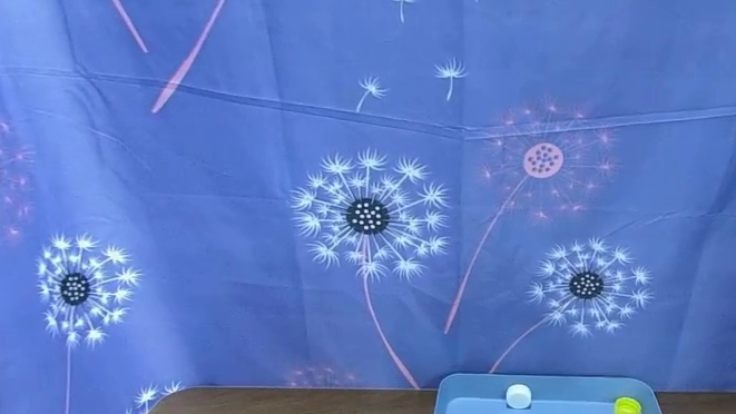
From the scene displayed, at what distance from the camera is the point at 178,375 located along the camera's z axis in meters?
0.767

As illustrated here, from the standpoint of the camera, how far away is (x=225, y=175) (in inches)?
24.78

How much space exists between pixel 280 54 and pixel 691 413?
2.170 feet

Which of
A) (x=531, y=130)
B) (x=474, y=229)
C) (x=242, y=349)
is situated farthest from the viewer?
(x=242, y=349)

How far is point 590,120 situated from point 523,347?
0.332m

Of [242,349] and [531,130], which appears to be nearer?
[531,130]

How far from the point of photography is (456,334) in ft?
2.142

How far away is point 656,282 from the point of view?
22.06 inches

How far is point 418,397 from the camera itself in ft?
2.220

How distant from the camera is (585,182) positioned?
53.8cm

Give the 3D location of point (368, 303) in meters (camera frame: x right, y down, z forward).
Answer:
(0.000, 0.137, 0.660)

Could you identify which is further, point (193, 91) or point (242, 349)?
point (242, 349)

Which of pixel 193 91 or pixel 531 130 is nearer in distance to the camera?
pixel 531 130

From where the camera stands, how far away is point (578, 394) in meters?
0.620

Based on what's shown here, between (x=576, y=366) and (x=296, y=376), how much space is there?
0.385m

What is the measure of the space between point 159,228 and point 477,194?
38.3 centimetres

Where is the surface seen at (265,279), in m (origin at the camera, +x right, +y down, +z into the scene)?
(-0.123, 0.100, 0.666)

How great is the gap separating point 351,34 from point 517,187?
24.0cm

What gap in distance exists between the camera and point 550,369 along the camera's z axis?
638 millimetres

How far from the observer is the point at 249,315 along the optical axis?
69.5 cm

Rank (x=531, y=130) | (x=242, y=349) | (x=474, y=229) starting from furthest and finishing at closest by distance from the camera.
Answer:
(x=242, y=349) > (x=474, y=229) > (x=531, y=130)

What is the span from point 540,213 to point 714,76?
226 millimetres

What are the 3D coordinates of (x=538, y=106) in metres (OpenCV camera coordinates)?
(0.174, -0.115, 0.521)
